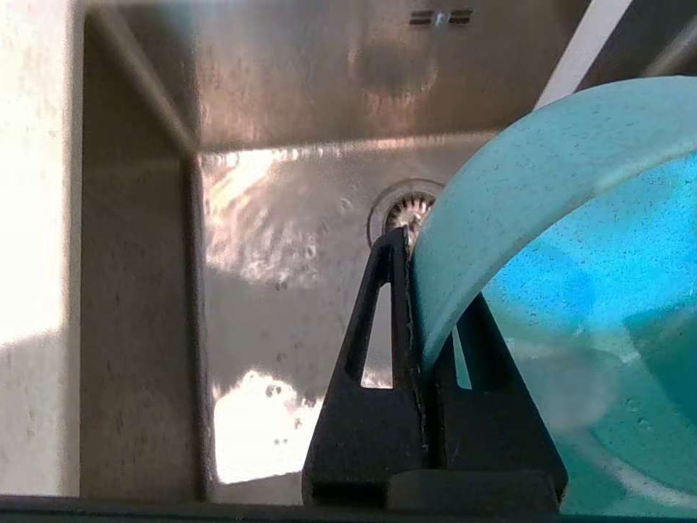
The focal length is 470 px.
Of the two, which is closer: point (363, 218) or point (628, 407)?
point (628, 407)

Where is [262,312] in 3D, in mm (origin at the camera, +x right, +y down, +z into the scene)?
(-80, 48, 447)

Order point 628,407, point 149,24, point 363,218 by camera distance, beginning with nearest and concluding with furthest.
point 628,407 → point 149,24 → point 363,218

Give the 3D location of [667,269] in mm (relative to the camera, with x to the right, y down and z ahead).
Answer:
(94, 2, 135)

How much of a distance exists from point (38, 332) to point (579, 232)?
25.5 centimetres

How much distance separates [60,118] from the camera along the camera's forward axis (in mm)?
278

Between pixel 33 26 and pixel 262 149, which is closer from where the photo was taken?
pixel 33 26

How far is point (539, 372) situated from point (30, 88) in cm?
31.0

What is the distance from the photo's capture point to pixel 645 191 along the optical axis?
123 millimetres

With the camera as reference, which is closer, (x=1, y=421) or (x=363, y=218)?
(x=1, y=421)

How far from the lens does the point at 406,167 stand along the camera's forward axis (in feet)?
1.561

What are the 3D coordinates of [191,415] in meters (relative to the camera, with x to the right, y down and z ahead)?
(-0.138, 0.136, 0.419)

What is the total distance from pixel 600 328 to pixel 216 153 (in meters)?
0.418

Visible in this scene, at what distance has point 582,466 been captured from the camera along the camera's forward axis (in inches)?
5.43

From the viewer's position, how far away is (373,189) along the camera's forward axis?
0.470 metres

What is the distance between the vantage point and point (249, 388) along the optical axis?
0.438 meters

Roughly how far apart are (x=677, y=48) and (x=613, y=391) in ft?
1.176

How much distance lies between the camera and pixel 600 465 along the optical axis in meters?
0.136

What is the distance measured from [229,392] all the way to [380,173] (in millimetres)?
255

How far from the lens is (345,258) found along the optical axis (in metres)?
0.455

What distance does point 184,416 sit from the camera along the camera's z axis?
405 mm

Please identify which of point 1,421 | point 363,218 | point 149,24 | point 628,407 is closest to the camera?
point 628,407

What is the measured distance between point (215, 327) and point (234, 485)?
5.67 inches
